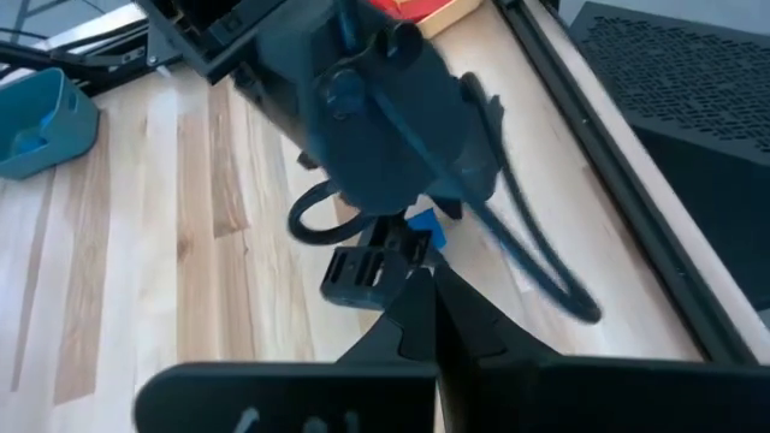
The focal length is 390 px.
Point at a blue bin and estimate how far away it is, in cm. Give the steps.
Pixel: (39, 100)
Edges: (49, 70), (49, 167)
Span in pixels = 167 - 70 = 97 px
Real span: about 12.2 cm
Depth = focal length * real span / span in pixels = 390 * 12.2 / 97 = 49.1 cm
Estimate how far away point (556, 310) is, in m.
0.29
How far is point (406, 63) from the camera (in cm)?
13.4
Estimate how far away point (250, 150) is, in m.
0.43
